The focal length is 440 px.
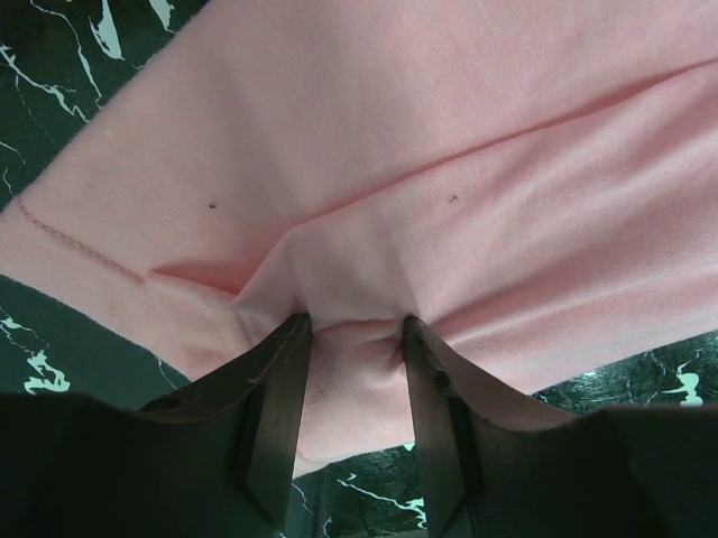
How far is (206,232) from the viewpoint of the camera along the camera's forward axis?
0.426 feet

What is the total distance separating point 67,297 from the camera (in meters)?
0.146

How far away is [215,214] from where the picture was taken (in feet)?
0.415

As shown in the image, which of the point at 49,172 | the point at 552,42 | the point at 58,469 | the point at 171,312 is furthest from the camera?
the point at 171,312

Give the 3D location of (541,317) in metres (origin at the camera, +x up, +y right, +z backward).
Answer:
(-0.014, 0.058, -0.141)

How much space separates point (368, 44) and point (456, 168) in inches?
1.48

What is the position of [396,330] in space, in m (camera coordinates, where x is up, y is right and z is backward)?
(-0.019, 0.012, -0.146)

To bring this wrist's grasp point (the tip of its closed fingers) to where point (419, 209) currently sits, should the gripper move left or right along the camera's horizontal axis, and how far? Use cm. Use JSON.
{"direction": "right", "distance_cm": 1.8}

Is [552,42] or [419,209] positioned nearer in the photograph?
[552,42]

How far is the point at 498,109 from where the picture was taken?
0.107 meters

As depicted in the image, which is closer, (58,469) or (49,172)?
(58,469)

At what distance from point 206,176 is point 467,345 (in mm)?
98

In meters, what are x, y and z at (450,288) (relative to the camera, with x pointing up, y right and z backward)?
(-0.005, 0.028, -0.136)

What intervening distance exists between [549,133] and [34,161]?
13.9 cm

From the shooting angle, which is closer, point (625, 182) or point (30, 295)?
point (625, 182)

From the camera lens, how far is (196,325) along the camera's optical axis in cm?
15.1

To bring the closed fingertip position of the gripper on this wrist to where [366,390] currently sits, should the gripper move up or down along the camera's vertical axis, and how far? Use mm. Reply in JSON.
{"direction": "down", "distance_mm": 24}

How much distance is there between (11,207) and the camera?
0.418 ft

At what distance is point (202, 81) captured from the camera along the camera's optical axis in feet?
0.344

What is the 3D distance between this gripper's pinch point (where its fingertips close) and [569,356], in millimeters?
76

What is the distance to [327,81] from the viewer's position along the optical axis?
4.05 inches

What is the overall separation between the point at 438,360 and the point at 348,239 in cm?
4.4

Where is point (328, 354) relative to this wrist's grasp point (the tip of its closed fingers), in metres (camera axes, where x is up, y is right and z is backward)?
(-0.009, -0.009, -0.001)

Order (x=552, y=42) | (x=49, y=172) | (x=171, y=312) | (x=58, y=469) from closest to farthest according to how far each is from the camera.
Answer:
1. (x=58, y=469)
2. (x=552, y=42)
3. (x=49, y=172)
4. (x=171, y=312)

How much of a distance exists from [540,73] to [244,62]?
69 mm

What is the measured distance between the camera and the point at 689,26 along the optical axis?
0.311 ft

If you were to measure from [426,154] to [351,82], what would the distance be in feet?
0.086
